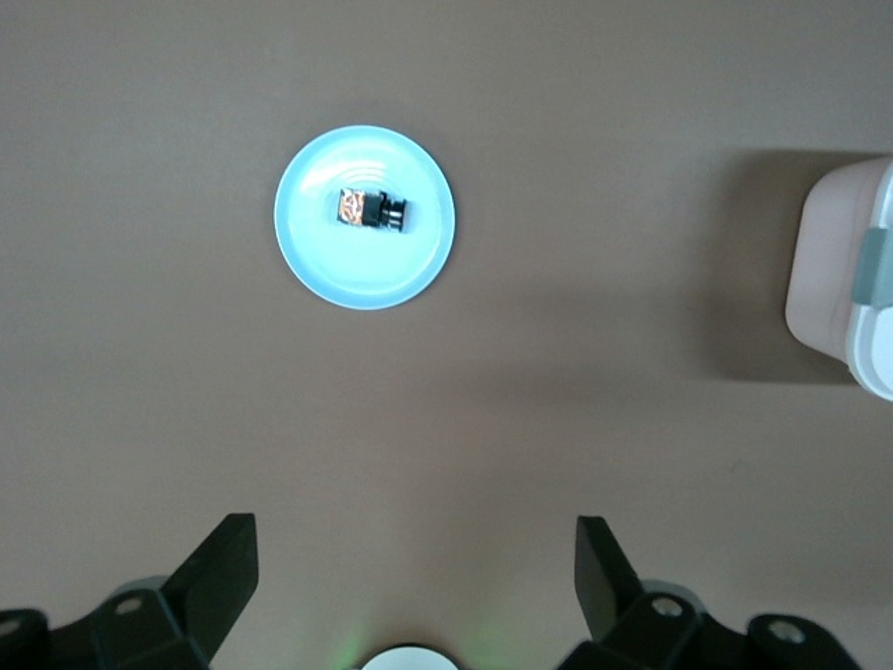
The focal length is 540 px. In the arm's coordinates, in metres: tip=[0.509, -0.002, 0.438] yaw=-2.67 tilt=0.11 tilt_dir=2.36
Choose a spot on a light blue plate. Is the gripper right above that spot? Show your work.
Light blue plate: at (360, 268)
Going straight down, the gripper lands at: (428, 322)
Offset right in the image ≈ -0.071 m
Offset up in the image ≈ 0.061 m
Image right, in the arm's axes = (cos(yaw), sin(yaw)) = (cos(-2.67), sin(-2.67)) = (-0.891, -0.454)
Image up, in the arm's axes = (-sin(yaw), cos(yaw)) = (0.454, -0.891)
Move = offset right * image right + offset up * image up = -0.071 * (-0.891, -0.454) + 0.061 * (0.454, -0.891) = (0.091, -0.022) m
Target = tip + move = (0.509, -0.002) + (0.091, -0.022) = (0.600, -0.024) m
Length of the move = sqrt(0.091^2 + (-0.022)^2) = 0.094 m
Lined up (within 0.02 m)? 0.094 >= 0.02, so no
